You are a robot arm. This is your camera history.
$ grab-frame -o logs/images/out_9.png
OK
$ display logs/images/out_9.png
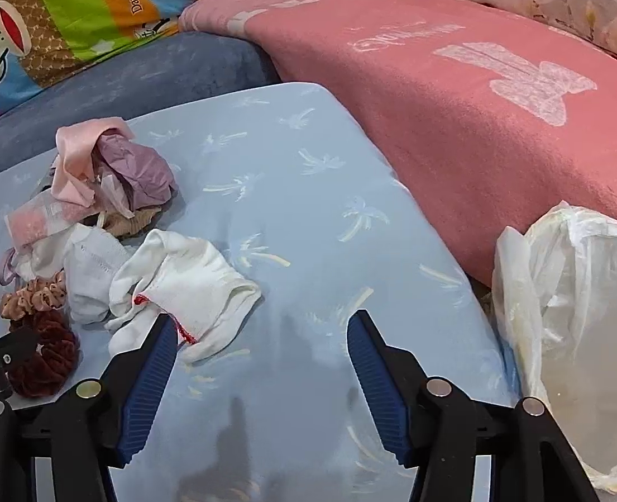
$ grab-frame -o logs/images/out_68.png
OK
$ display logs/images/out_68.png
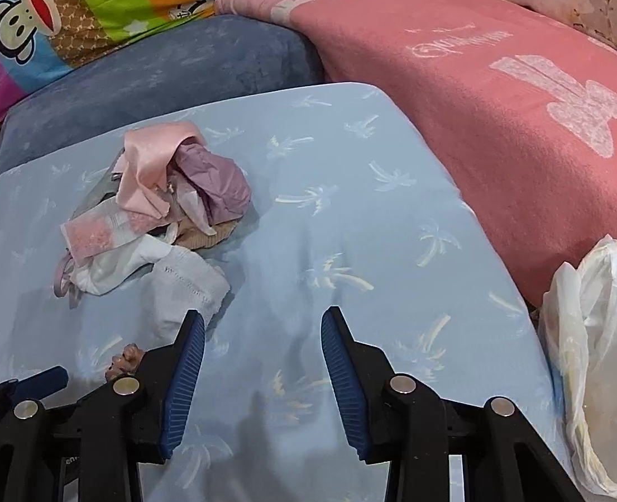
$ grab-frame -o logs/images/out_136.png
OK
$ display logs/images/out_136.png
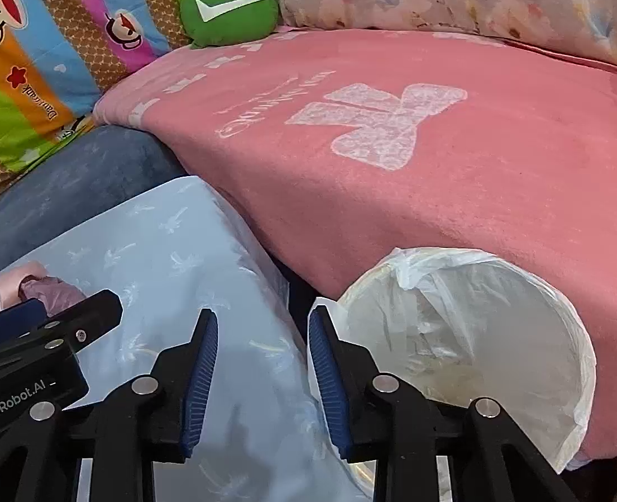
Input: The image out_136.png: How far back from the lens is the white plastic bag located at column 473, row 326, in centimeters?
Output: Approximately 37.0 cm
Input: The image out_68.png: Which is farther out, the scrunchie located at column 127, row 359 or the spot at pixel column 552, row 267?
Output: The spot at pixel column 552, row 267
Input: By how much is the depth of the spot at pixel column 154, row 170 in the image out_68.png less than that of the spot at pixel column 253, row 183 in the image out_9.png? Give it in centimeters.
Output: 9.2 cm
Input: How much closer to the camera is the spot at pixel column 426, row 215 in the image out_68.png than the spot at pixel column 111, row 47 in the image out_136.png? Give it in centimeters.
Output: 53.1 cm
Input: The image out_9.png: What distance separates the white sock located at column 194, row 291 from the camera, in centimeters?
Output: Approximately 22.1 cm
